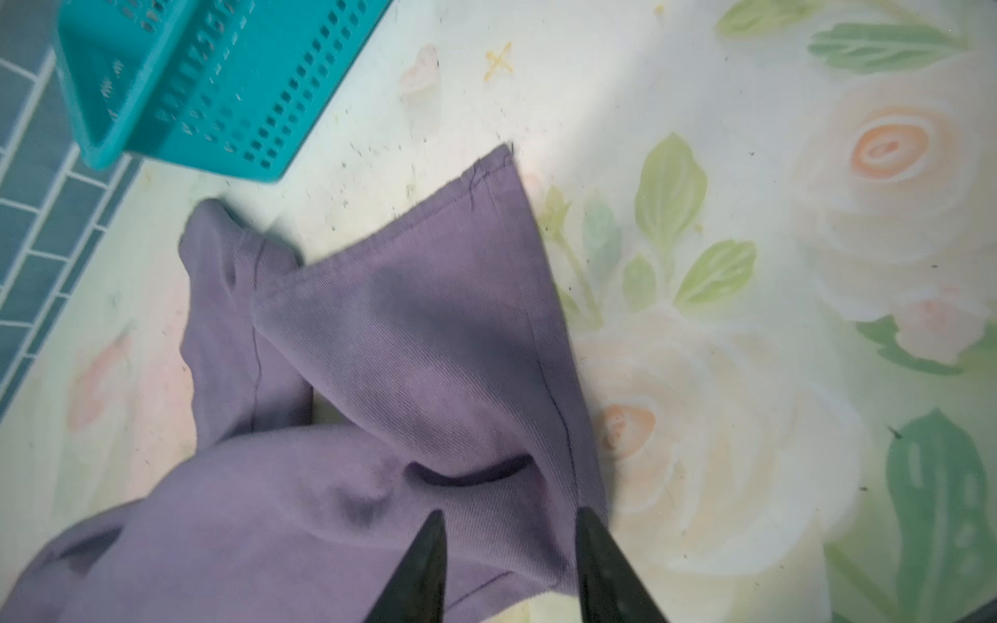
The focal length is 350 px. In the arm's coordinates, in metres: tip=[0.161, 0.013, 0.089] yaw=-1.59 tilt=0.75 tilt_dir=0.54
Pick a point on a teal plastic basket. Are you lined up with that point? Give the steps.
Teal plastic basket: at (199, 83)
Going straight down, the gripper lands at: (575, 463)
Gap right in the picture ≈ -0.222 m
Gap up in the picture ≈ 0.216 m
Picture right, in the arm's axes = (cos(yaw), sin(yaw)) = (cos(-1.59), sin(-1.59)) = (-0.019, -1.000)
Picture up, in the arm's axes = (-sin(yaw), cos(yaw)) = (1.000, -0.019)
Move = gap right · picture right + gap up · picture up = -0.222 · (-0.019, -1.000) + 0.216 · (1.000, -0.019) = (0.220, 0.218) m
Target = tip + move = (0.161, 0.013) + (0.220, 0.218) = (0.381, 0.231) m
Distance to move = √(0.220² + 0.218²) = 0.310 m
Lined up (within 0.02 m)? 0.310 ≥ 0.02, so no
